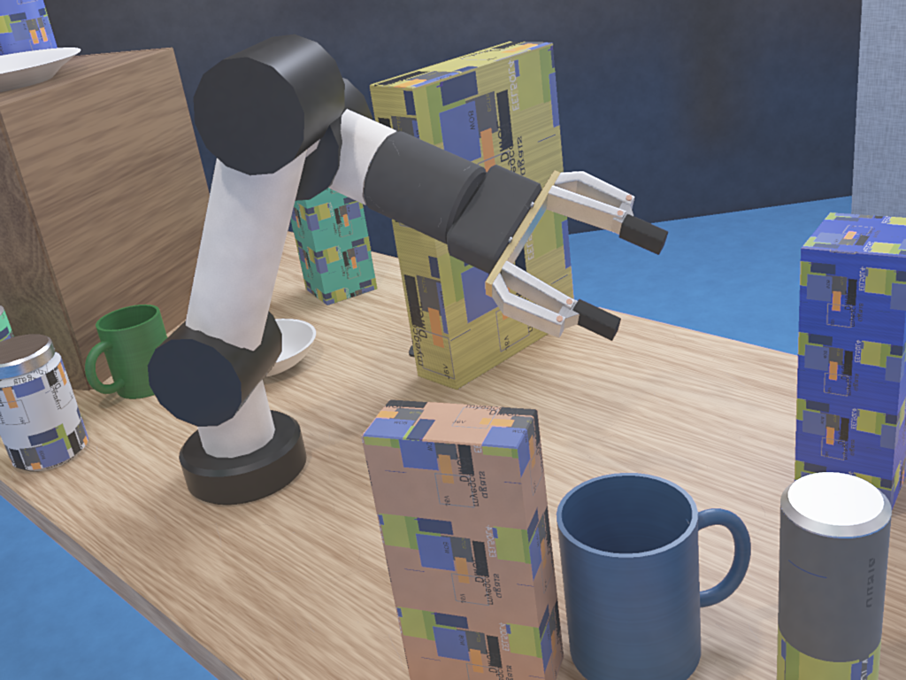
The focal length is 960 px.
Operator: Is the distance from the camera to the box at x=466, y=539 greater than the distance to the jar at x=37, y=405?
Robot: no
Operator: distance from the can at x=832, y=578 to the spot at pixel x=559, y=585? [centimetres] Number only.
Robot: 21.6
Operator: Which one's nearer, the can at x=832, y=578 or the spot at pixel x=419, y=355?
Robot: can at x=832, y=578
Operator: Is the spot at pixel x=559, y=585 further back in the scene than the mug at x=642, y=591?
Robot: yes
